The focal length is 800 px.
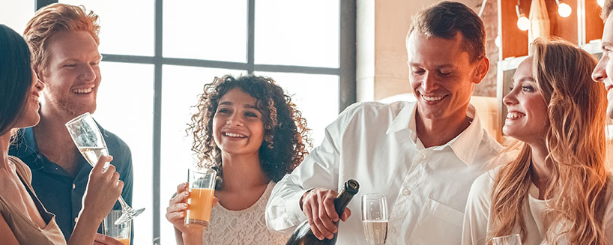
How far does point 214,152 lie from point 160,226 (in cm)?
212

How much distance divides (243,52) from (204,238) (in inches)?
103

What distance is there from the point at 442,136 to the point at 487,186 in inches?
12.6

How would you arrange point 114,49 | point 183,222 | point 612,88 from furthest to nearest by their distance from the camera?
point 114,49 → point 183,222 → point 612,88

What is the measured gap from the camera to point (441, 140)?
2378mm

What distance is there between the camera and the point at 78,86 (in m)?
2.62

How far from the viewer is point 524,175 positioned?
2064mm

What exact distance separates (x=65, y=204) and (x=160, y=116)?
2.44m

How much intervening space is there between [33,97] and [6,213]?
0.29m

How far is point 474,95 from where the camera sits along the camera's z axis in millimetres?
5164

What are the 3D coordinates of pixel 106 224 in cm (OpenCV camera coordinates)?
(-55, 28, 225)

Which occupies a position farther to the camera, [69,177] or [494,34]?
[494,34]

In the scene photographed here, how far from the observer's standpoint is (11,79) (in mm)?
1817

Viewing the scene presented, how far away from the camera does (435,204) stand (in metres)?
2.26

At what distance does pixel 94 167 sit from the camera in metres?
2.01

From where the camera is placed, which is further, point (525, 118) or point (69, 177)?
point (69, 177)

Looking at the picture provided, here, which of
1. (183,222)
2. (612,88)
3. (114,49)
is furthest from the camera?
(114,49)

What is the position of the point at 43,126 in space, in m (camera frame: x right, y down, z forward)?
(-0.85, 0.01, 2.66)

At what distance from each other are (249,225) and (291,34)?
2.77 meters

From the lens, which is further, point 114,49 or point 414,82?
point 114,49

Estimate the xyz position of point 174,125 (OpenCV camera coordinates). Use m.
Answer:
(-0.82, 0.02, 5.05)

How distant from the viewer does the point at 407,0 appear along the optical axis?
5293 millimetres

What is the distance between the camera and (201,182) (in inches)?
96.3
